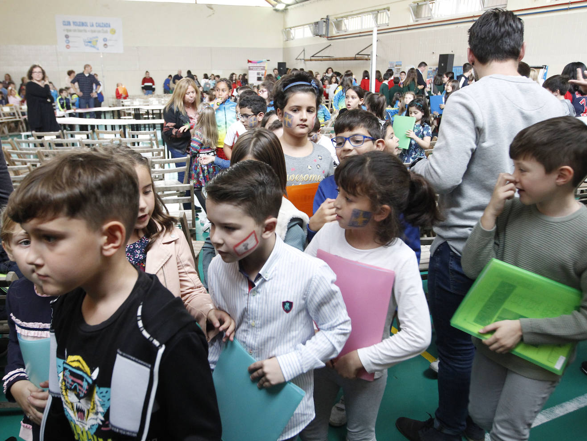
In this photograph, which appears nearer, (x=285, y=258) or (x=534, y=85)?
(x=285, y=258)

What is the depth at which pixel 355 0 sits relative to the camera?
1629cm

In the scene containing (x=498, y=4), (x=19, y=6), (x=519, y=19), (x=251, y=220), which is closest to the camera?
(x=251, y=220)

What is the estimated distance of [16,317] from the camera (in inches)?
53.3

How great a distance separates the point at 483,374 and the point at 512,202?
2.05 ft

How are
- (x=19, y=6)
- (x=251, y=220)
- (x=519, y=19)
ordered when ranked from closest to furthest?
(x=251, y=220) < (x=519, y=19) < (x=19, y=6)

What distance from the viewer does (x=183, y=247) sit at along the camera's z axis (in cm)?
154

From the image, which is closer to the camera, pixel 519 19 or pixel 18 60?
pixel 519 19

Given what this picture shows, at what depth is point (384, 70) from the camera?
1544cm

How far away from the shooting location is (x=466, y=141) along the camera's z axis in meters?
1.50

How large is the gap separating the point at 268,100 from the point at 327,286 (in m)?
5.67

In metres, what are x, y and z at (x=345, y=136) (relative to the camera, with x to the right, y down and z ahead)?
(0.25, -0.41, 1.96)

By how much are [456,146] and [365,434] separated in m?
1.09

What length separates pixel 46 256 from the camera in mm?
827

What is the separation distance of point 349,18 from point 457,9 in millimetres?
6601

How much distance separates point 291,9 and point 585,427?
2297 centimetres

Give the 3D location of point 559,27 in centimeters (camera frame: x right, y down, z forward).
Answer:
(577, -416, 875)

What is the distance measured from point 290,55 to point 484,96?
22.3 meters

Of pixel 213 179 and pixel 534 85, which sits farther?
pixel 534 85

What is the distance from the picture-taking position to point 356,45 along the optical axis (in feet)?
55.1

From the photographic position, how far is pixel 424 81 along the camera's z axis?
1010 centimetres

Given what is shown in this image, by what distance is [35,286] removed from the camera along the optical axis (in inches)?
49.1

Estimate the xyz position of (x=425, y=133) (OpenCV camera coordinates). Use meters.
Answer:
(1.62, -1.07, 4.93)
